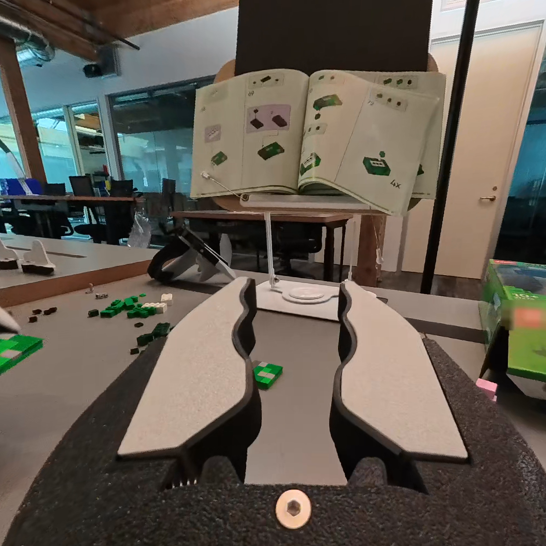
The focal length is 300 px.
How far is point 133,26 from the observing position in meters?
4.83

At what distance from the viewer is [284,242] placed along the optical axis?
1.90 metres

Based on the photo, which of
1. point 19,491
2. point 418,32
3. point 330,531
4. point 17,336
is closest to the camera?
point 330,531

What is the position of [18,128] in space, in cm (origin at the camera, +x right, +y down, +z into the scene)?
(-332.9, -186.2, 452.0)

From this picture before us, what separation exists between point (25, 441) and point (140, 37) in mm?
6037

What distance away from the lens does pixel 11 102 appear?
4465mm

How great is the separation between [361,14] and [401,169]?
0.768ft

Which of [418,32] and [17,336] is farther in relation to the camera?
[418,32]

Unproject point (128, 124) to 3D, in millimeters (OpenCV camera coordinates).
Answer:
(-2354, -2413, 5527)

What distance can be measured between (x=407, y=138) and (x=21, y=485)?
0.52 m

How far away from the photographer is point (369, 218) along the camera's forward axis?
95.96 inches

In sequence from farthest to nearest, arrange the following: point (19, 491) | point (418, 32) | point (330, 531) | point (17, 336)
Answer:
1. point (418, 32)
2. point (17, 336)
3. point (19, 491)
4. point (330, 531)

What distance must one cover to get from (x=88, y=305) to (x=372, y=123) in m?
0.51

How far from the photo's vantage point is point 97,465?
5.8 cm

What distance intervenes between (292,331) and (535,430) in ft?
0.85

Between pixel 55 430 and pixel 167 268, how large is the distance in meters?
0.42

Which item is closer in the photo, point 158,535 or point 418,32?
point 158,535

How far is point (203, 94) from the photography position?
530 millimetres

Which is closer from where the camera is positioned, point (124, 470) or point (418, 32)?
point (124, 470)

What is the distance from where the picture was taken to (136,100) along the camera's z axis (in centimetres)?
532.6

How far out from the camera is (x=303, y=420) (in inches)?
8.64

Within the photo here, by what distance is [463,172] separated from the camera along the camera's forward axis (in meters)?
3.19

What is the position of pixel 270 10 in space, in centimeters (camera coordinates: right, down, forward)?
(0.4, -39.0, 49.8)
